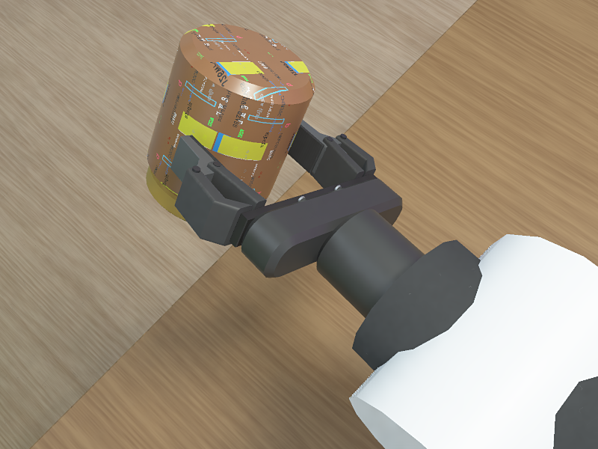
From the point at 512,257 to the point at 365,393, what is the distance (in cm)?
10.0

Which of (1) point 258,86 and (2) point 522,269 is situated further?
(1) point 258,86

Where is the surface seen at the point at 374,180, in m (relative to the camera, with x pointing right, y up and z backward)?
(0.048, 0.028, -0.434)

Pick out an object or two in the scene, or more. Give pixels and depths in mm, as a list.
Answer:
- jar [229, 107]: 389 mm

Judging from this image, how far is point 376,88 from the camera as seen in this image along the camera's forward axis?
1.61 m

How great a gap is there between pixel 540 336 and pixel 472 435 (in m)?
0.06

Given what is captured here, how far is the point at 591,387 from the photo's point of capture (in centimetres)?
30.0

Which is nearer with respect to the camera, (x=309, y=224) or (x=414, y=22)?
(x=309, y=224)

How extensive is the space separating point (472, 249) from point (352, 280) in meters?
0.29

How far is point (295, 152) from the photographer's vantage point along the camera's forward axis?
0.47 metres

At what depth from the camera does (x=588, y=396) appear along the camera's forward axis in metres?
0.30

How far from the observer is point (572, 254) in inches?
12.84

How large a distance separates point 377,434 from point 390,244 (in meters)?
0.10

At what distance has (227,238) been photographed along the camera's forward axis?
373mm

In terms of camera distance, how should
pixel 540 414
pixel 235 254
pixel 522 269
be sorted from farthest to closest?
pixel 235 254 > pixel 522 269 > pixel 540 414

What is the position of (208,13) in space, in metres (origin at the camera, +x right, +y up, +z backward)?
(-0.233, 0.540, -1.749)

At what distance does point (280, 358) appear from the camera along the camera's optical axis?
1.982ft

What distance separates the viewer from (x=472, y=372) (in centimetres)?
30.6
